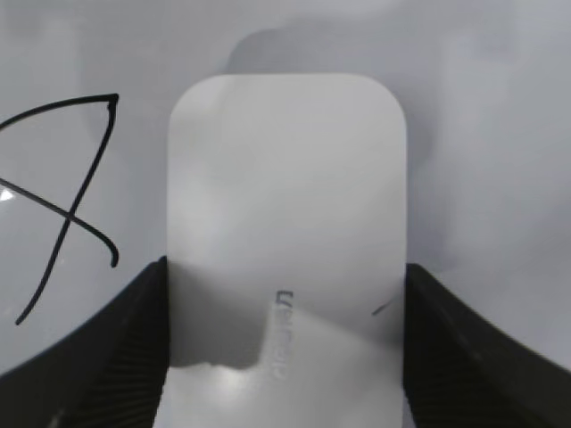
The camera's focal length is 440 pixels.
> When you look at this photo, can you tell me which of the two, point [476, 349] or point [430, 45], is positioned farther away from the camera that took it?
point [430, 45]
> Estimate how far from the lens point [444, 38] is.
12.5cm
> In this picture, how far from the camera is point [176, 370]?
11.6cm
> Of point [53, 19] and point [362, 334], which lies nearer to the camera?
point [362, 334]
